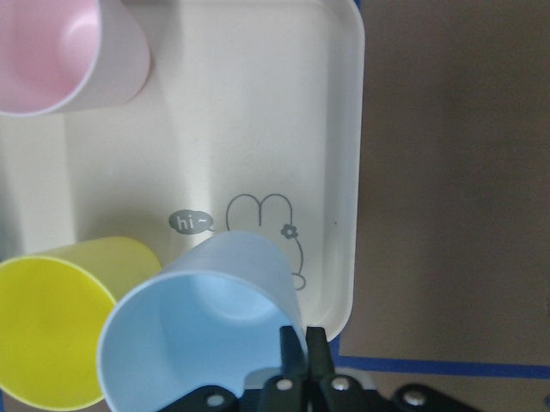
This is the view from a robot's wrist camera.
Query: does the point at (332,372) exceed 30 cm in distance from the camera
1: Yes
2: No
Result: 2
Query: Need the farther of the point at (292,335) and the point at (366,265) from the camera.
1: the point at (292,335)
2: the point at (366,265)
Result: 2
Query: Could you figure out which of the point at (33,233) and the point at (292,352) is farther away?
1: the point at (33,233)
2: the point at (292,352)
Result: 1
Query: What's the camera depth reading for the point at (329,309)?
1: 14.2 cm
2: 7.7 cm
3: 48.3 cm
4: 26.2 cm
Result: 4
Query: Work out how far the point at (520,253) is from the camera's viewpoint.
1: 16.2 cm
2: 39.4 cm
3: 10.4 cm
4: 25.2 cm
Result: 4
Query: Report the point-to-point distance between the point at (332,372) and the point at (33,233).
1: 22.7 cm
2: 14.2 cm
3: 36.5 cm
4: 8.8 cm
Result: 1
